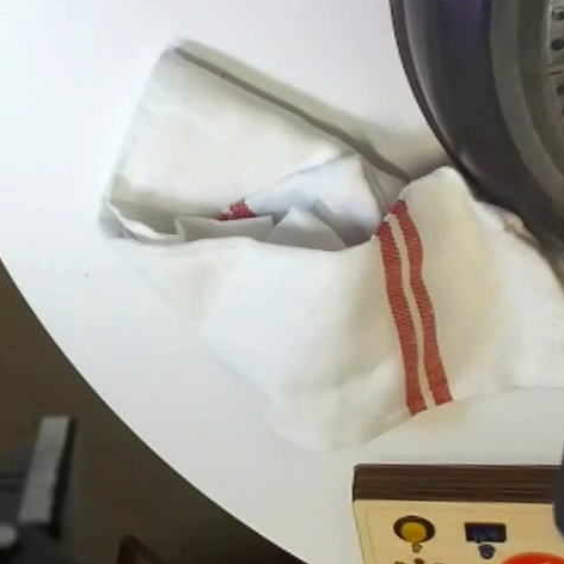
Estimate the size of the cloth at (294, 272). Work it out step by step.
Actual size ≈ 24.9 cm
Edge pixels: (107, 191), (559, 387)
Size in the image = √((559 - 107)² + (387 - 191)²) = 493 px
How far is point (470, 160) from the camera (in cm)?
35.7
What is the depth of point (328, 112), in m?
0.402
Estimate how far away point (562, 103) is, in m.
0.306
